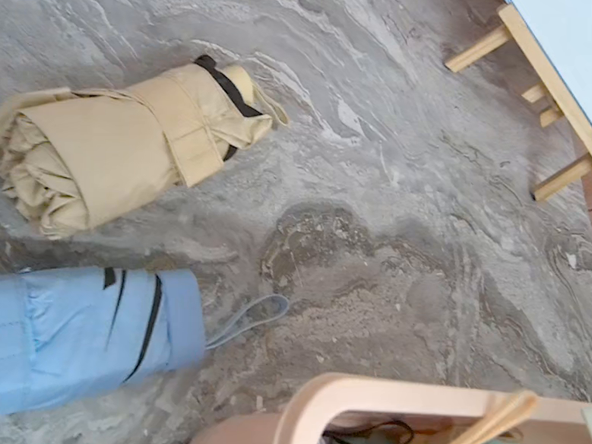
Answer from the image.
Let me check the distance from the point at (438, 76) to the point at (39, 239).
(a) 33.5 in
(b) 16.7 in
(b)
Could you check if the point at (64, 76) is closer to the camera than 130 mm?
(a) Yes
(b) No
(b)
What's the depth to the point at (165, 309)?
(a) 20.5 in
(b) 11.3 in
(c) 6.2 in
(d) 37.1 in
(b)
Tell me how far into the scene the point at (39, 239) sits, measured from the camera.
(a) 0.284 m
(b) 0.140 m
(a)
